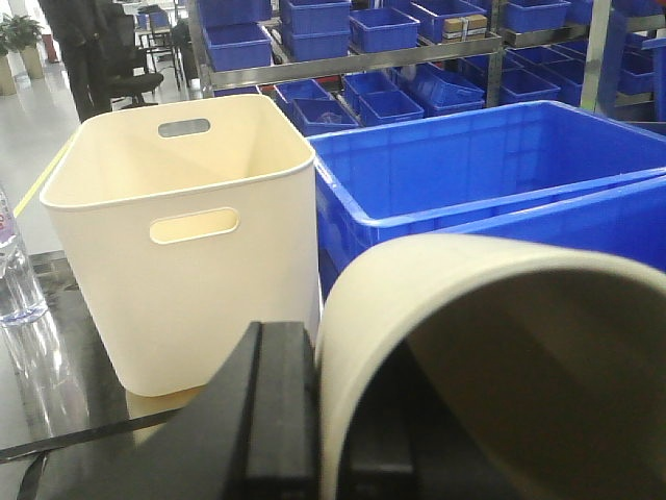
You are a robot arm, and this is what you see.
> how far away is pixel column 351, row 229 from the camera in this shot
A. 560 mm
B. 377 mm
A
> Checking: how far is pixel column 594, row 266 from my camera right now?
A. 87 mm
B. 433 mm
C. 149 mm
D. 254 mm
A
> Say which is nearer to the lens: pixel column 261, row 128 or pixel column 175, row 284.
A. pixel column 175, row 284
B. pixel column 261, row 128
A
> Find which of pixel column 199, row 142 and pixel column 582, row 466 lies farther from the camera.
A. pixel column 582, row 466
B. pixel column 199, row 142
B
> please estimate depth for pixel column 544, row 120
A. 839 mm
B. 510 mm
A
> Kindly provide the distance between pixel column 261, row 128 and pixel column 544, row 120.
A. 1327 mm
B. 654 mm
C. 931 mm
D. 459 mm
D
